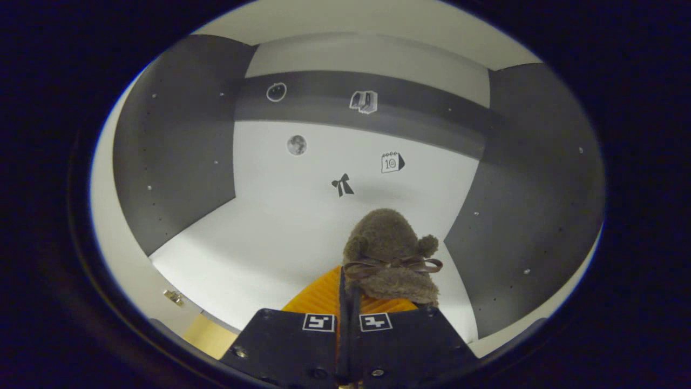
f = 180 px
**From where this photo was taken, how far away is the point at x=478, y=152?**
236 millimetres

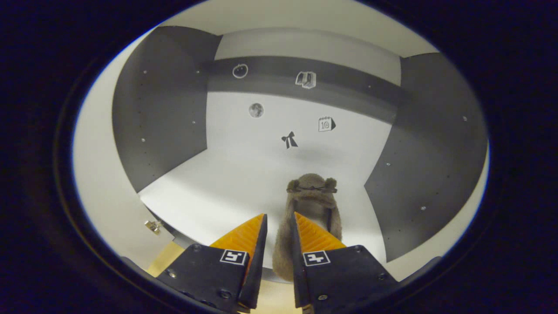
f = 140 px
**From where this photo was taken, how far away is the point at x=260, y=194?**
274 millimetres

